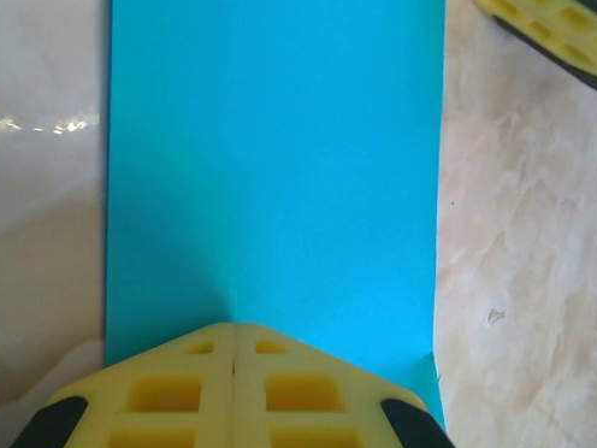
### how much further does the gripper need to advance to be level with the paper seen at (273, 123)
20 mm

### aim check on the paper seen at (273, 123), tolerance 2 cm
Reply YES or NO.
NO

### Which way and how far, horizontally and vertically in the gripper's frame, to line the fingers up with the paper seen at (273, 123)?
8 mm right and 40 mm up

